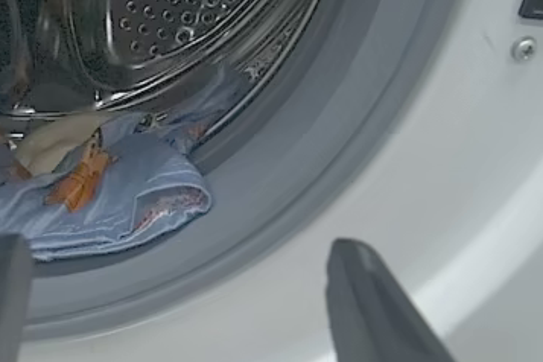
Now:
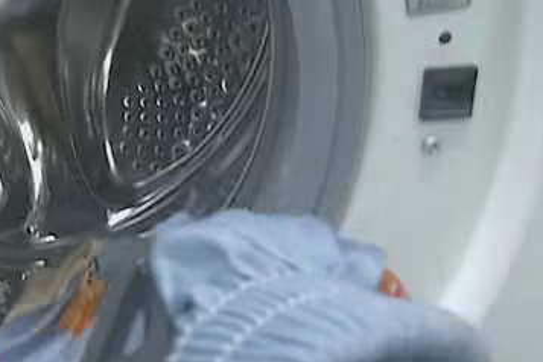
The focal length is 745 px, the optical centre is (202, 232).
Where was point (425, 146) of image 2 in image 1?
[516, 50]
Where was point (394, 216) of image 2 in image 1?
[457, 129]
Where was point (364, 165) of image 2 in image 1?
[442, 60]
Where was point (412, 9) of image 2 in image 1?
out of view
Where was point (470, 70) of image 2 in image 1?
out of view
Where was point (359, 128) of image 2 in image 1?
[451, 14]
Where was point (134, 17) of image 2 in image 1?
out of view
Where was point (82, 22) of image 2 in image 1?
out of view
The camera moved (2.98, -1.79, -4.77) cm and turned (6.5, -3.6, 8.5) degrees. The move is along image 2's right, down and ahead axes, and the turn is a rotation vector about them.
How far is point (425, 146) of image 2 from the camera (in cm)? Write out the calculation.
Same point in image 1: (516, 50)
Lens distortion: small
Corrected for the turn = (516, 50) rotated by (-6.5, 3.6, -8.5) degrees = (539, 86)
Shift in x = 539 - 425 = 114 px
Pixels from centre = 539 - 202 = 337 px
Depth = (focal length * move right - pixels from centre * move ahead) / shift = (745 * 2.98 - 337 * (-4.77)) / 114 = (2220.1 - (-1607.49)) / 114 = 3827.59 / 114 = 33.6 cm
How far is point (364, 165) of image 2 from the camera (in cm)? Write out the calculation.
Same point in image 1: (442, 60)
Lens distortion: small
Corrected for the turn = (442, 60) rotated by (-6.5, 3.6, -8.5) degrees = (467, 107)
Shift in x = 467 - 364 = 103 px
Pixels from centre = 467 - 202 = 265 px
Depth = (focal length * move right - pixels from centre * move ahead) / shift = (745 * 2.98 - 265 * (-4.77)) / 103 = (2220.1 - (-1264.05)) / 103 = 3484.15 / 103 = 33.8 cm
